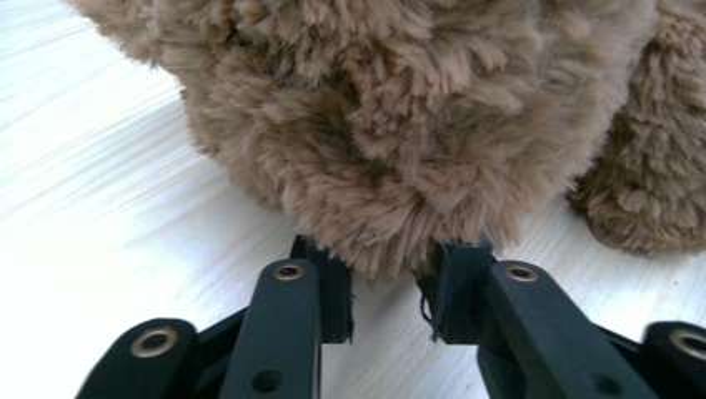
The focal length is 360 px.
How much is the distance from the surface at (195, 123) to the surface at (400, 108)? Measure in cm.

5.5cm.

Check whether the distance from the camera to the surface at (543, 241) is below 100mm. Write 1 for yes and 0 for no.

0

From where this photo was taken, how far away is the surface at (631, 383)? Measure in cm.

4.8cm.

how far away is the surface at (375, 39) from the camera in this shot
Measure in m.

0.060m.

